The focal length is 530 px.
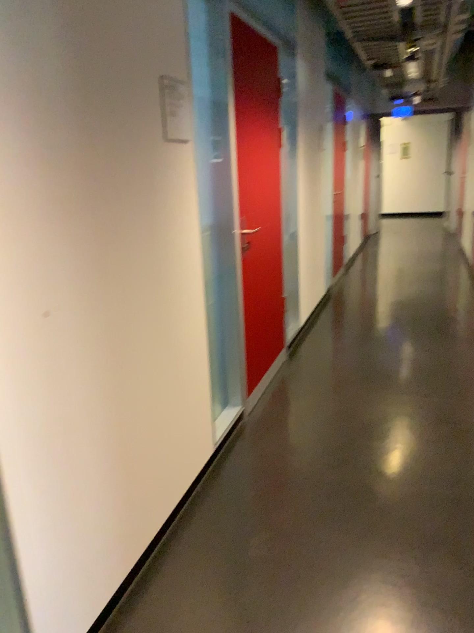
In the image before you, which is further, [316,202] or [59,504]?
[316,202]

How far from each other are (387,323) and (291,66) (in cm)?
231

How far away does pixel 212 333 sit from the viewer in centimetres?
257

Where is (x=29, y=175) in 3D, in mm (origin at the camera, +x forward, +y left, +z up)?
(1227, 482, 312)

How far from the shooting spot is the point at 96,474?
156cm

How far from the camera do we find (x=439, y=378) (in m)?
3.42

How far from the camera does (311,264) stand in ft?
14.6

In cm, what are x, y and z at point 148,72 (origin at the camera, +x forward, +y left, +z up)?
(173, 29, 78)

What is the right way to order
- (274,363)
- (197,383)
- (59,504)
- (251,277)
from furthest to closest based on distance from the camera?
(274,363) → (251,277) → (197,383) → (59,504)

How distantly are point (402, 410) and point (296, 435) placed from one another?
671mm

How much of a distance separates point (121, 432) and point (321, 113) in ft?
11.7

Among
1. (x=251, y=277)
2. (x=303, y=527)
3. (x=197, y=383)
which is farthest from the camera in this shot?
(x=251, y=277)

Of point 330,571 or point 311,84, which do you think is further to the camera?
point 311,84

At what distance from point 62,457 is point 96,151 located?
85 cm

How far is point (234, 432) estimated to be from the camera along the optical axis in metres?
2.82

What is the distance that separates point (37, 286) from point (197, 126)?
116cm

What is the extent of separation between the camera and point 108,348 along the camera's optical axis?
159cm

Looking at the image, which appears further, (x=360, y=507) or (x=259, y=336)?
(x=259, y=336)

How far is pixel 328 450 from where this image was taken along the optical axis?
2617 mm

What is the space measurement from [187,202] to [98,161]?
0.63 meters

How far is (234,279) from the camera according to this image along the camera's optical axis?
111 inches

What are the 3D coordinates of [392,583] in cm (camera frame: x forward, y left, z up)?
(177, -53, -92)

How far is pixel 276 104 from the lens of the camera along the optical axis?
10.5 feet
